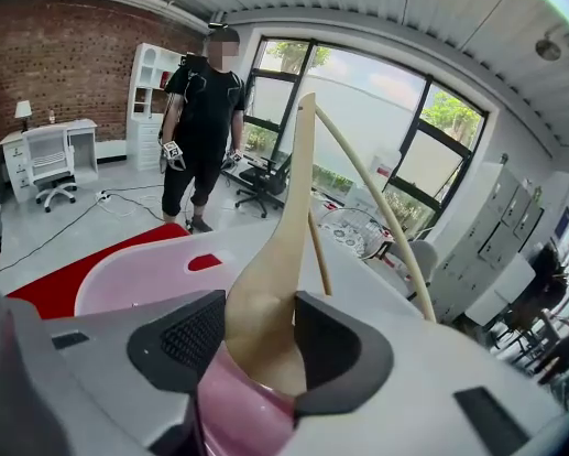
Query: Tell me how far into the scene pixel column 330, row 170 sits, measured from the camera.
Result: Roughly 252.7 centimetres.
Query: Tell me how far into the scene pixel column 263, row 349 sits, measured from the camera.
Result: Roughly 9.8 centimetres.
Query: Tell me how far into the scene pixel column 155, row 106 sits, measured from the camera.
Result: Roughly 200.0 centimetres.
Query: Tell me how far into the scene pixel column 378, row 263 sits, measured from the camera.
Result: Roughly 146.6 centimetres.
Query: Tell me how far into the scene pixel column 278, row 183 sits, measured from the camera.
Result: Roughly 212.4 centimetres.
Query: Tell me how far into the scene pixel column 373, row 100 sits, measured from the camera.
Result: Roughly 186.8 centimetres.
